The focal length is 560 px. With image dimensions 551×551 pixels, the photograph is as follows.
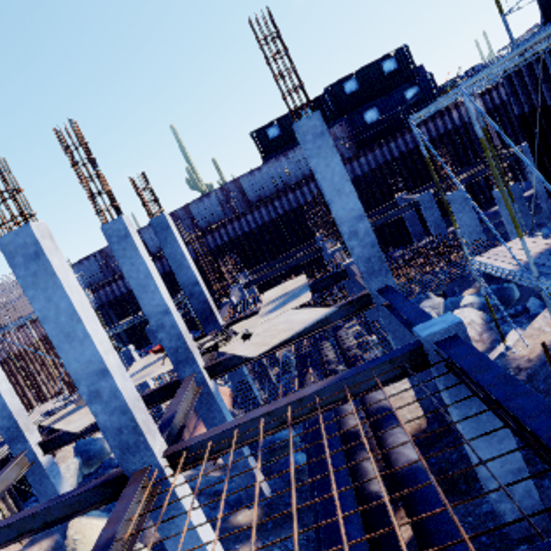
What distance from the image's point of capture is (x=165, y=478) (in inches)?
318

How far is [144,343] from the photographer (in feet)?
126

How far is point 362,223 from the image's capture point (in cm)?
1300

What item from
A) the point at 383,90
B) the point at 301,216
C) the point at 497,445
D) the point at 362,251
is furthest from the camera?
the point at 383,90

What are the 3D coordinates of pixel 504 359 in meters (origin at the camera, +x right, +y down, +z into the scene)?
(5.32, 2.06, 13.70)

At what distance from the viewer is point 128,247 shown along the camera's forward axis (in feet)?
42.8

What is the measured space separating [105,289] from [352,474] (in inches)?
1194

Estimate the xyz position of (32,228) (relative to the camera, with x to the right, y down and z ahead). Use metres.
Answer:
(-3.61, -0.67, 8.04)

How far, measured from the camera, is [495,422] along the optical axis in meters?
8.36

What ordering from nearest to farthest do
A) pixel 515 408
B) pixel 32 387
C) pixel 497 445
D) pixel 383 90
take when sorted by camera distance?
pixel 515 408 < pixel 497 445 < pixel 32 387 < pixel 383 90

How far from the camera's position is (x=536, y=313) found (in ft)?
55.1

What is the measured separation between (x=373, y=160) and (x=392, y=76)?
7.91 m

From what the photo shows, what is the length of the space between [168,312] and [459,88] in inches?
300

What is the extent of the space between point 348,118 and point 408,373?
35.5 metres

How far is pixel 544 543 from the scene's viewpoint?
3.72 meters

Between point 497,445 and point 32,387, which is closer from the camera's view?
point 497,445

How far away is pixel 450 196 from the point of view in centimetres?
2289

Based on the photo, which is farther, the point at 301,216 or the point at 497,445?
the point at 301,216

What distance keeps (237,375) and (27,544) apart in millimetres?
9126

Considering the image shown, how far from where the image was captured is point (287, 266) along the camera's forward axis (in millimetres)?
28478

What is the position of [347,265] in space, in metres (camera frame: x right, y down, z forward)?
(2.16, -0.23, 18.13)

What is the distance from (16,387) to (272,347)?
17.2 m
